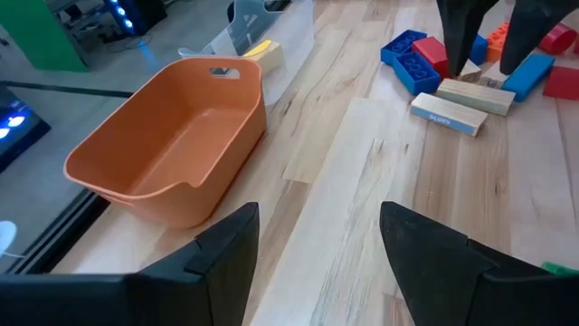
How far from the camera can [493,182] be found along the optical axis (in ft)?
0.88

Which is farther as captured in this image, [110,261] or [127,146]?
[127,146]

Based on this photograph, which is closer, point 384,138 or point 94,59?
point 384,138

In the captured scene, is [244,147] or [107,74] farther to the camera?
[107,74]

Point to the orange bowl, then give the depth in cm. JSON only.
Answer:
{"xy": [173, 136], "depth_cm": 39.2}

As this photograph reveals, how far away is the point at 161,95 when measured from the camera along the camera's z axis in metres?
0.37

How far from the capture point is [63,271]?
295 mm

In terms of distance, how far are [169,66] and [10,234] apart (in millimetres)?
1774

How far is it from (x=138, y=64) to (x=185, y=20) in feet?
2.67

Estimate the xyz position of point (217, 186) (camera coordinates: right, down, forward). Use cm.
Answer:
(-7.5, 2.2, 29.6)

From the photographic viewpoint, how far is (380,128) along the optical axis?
0.34 m

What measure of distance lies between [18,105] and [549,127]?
286.8cm

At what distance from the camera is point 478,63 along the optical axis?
38.4 cm

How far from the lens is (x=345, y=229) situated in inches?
10.54

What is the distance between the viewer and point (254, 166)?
34.1cm

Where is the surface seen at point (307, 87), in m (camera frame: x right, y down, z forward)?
(0.021, -0.113, 0.423)

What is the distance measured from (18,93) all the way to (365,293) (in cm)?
351.9

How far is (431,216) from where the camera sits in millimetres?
259
